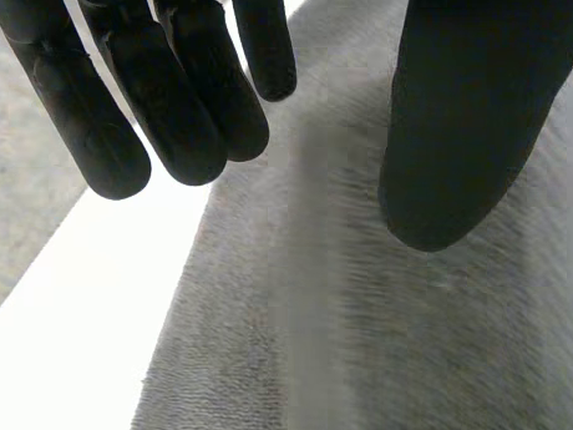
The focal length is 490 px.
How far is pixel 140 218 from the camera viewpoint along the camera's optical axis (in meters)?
0.48

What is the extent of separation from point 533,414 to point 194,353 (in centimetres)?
17.9

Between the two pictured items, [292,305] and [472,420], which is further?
[292,305]

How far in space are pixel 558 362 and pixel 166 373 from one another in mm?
211

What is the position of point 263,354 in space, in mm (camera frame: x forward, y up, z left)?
(254, -71, 12)

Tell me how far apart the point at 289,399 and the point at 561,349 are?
11.4 centimetres

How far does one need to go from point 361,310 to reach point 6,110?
1.824 feet

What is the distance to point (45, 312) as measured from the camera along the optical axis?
0.51 m

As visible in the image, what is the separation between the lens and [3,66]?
0.58 m

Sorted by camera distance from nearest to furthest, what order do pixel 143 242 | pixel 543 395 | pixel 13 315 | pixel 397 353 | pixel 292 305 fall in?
pixel 543 395
pixel 397 353
pixel 292 305
pixel 143 242
pixel 13 315

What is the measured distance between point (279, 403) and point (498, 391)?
0.10m

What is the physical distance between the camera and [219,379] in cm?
26.4

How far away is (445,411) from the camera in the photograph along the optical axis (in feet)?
0.60

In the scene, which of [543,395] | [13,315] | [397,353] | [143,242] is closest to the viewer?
[543,395]

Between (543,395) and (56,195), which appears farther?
(56,195)

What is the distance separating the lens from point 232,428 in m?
0.24

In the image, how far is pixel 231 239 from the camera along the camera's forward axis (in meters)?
0.33

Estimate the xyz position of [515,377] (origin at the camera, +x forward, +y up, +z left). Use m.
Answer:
(0.175, -0.055, -0.078)

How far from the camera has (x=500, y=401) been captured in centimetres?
17.4

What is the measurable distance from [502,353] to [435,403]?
30 mm

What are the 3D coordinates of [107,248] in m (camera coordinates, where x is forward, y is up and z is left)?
(0.495, -0.035, 0.185)

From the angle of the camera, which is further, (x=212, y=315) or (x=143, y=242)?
(x=143, y=242)

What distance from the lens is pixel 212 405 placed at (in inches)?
10.17
